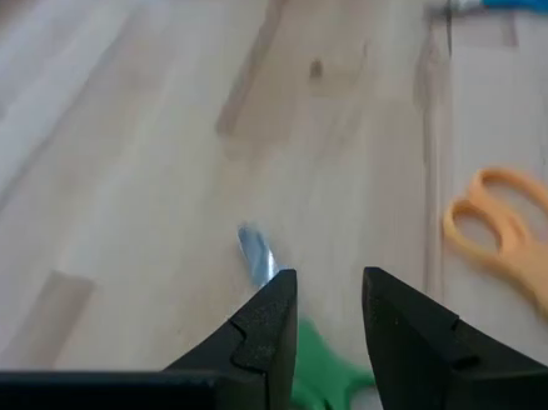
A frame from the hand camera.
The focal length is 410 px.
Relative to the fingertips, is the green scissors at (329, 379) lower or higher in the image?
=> Lower.
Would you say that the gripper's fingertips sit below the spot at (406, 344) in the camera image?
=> No.
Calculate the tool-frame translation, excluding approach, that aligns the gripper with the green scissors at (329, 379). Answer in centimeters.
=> Right 0.4 cm, then down 5.3 cm.
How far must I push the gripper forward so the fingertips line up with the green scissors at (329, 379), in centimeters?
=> 2.3 cm.
